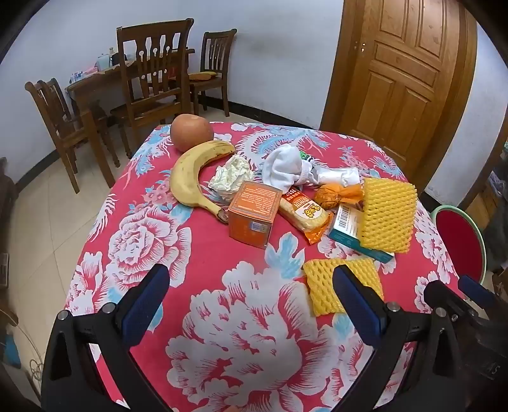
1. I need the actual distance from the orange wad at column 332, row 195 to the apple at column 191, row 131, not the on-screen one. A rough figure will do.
around 23 cm
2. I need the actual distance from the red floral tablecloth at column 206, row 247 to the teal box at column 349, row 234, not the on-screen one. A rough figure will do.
around 16 cm
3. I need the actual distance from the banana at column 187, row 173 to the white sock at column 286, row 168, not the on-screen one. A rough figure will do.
around 12 cm
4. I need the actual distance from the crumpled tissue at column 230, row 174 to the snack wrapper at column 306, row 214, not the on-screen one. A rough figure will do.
around 10 cm
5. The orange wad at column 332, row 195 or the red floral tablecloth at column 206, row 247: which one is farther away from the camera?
the orange wad
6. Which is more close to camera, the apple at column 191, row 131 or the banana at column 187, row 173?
the banana
